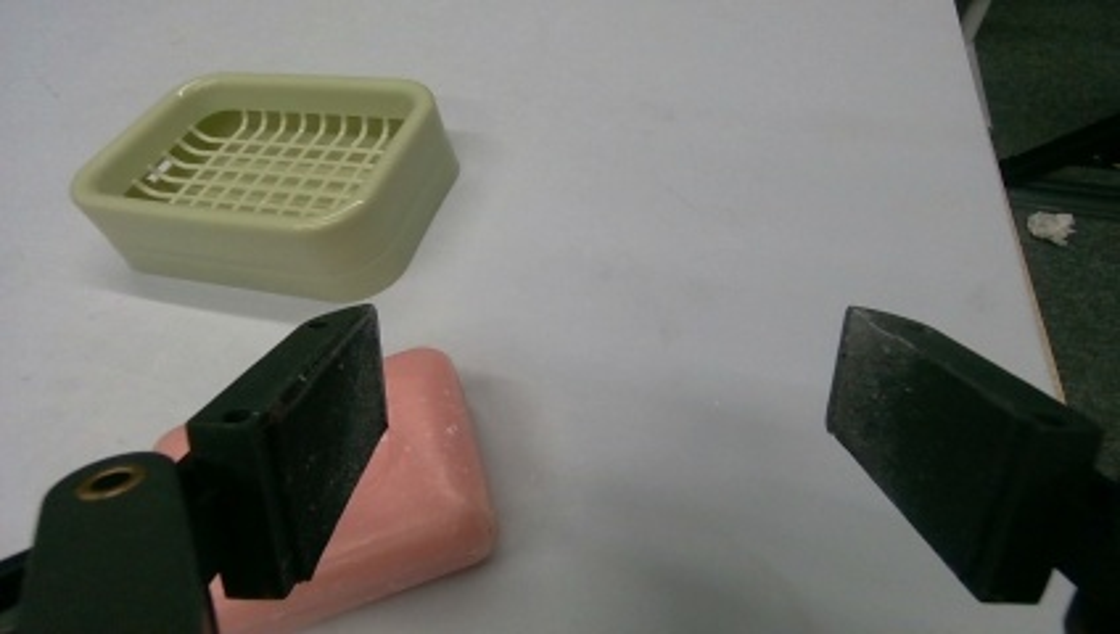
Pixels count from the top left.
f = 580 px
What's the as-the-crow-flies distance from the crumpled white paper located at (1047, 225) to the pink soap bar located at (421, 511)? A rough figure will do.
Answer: 143 cm.
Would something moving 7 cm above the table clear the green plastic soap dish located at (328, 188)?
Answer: Yes.
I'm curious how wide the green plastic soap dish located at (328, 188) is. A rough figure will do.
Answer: 13 cm.
